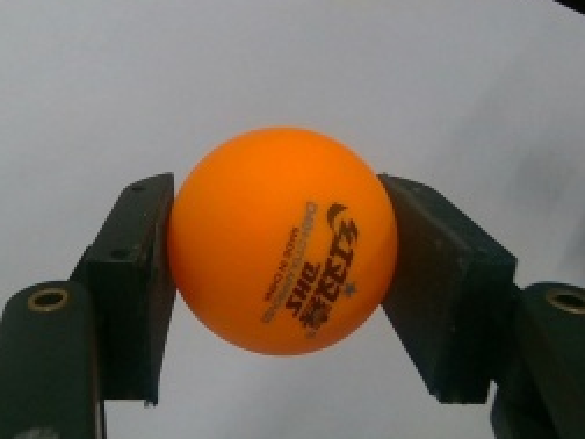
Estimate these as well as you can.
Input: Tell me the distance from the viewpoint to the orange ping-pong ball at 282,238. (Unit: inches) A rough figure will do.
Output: about 3in
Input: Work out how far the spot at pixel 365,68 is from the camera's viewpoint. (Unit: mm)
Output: about 339mm
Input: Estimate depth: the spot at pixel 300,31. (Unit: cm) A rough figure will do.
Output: about 35cm
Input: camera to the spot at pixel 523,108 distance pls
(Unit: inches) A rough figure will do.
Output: about 14in
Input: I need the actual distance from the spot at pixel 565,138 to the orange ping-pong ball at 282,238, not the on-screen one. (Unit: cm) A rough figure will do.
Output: about 32cm
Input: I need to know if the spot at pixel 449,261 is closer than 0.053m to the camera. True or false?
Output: false
